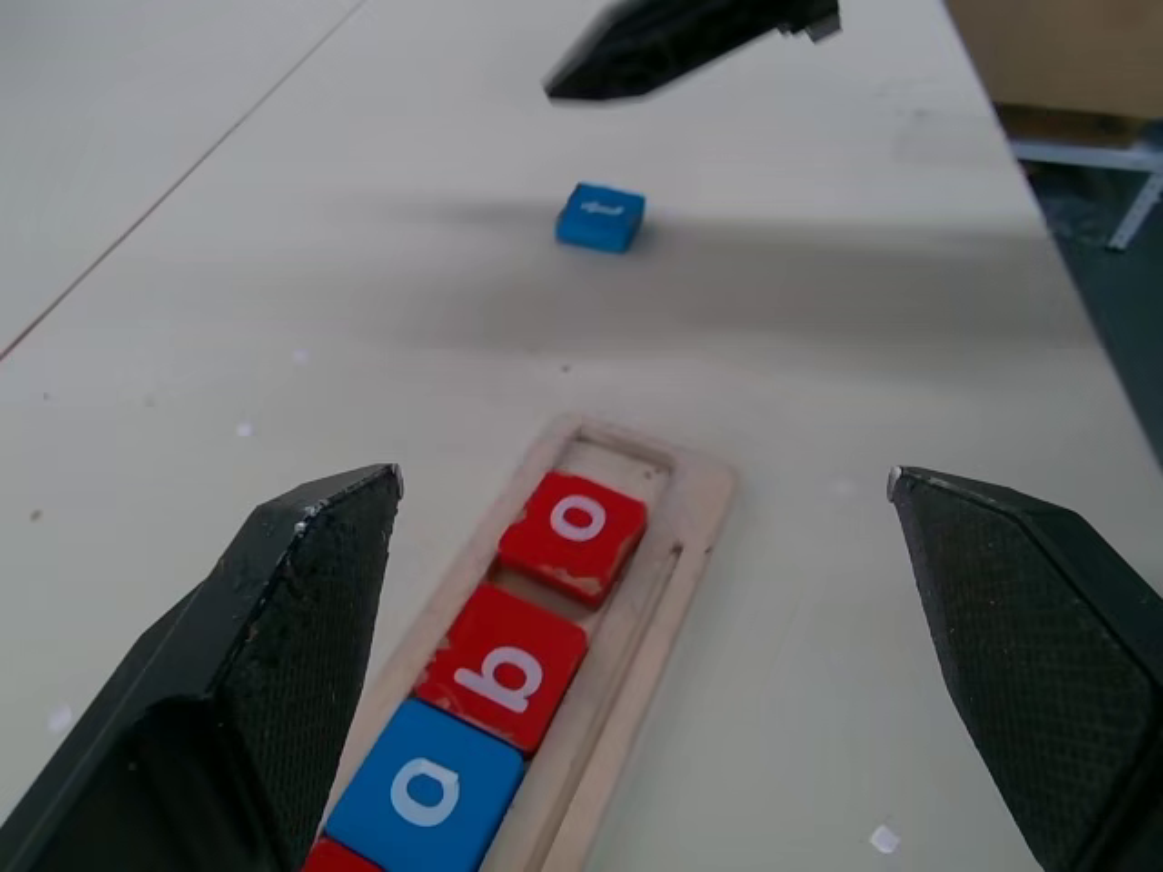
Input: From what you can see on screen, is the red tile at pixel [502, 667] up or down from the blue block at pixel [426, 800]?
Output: Up
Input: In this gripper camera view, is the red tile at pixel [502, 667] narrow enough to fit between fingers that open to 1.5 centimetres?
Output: No
